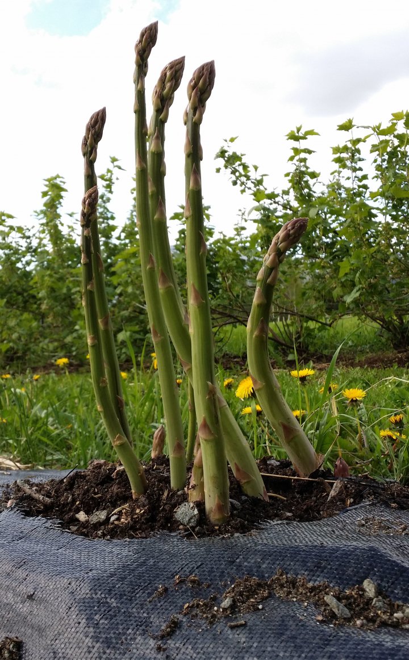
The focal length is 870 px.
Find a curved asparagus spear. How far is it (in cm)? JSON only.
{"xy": [150, 266], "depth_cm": 45.6}
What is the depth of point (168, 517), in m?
0.46
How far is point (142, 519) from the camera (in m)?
0.46
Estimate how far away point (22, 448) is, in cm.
64.9
